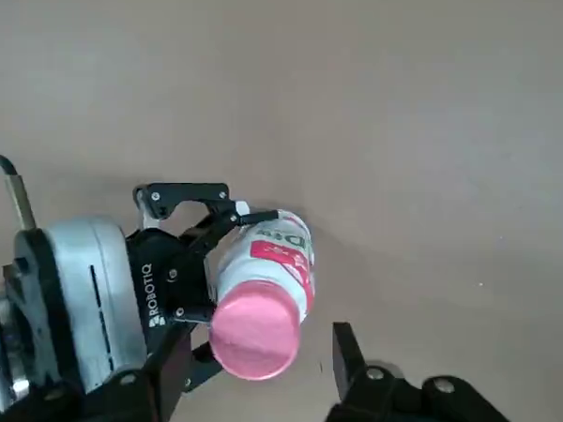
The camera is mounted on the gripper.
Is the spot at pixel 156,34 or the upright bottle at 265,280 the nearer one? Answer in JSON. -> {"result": "upright bottle at 265,280"}
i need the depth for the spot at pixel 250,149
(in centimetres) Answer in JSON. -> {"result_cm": 34.5}
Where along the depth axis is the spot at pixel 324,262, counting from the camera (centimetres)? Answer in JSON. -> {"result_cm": 35.7}
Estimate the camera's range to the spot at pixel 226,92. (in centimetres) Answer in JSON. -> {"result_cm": 34.0}
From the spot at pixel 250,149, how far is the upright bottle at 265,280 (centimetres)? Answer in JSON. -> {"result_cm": 19.5}
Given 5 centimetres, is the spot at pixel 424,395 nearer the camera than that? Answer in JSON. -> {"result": false}
